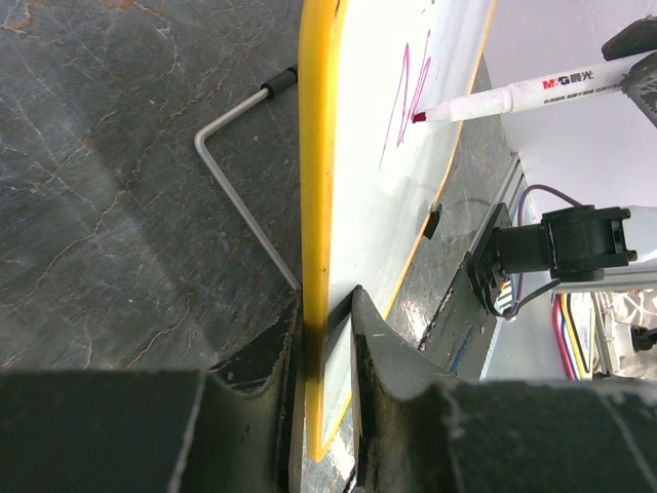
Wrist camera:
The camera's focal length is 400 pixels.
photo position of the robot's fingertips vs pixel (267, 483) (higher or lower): Higher.
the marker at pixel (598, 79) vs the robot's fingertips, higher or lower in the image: Higher.
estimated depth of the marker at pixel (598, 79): 12.9 cm.
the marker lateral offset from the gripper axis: Right: 8.8 cm.
